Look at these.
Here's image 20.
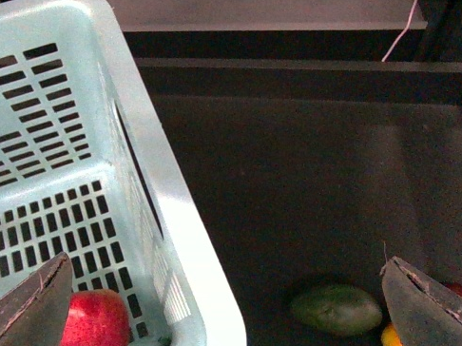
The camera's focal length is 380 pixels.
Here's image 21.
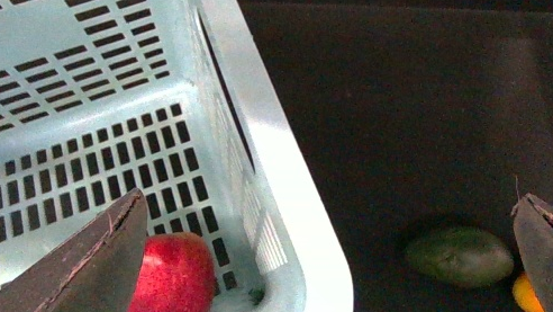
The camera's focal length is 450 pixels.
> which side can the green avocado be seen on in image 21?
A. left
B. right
B
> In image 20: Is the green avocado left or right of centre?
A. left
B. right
B
